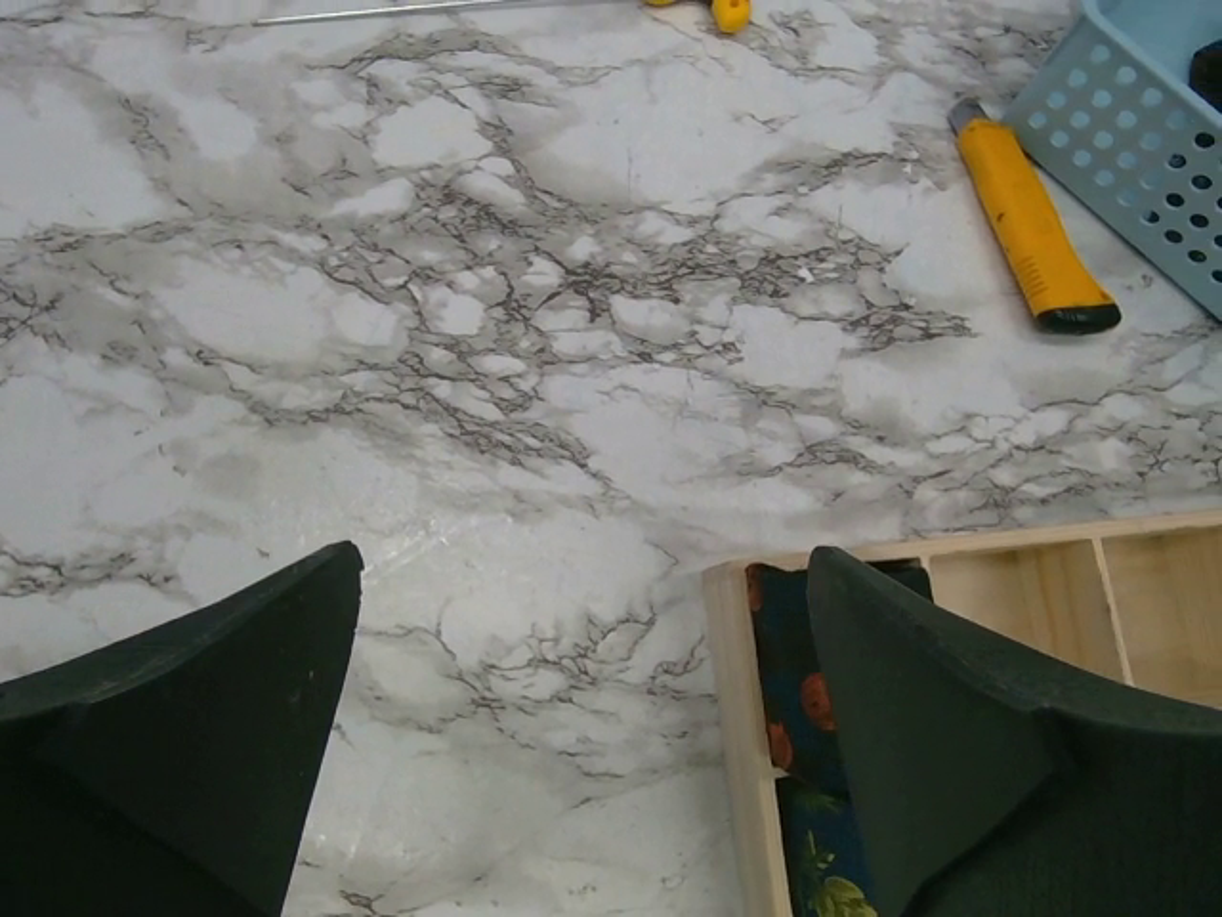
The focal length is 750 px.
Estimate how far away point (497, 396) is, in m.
0.350
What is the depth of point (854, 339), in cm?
37.1
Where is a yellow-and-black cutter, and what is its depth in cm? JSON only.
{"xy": [1032, 220], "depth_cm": 36.9}
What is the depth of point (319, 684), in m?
0.128
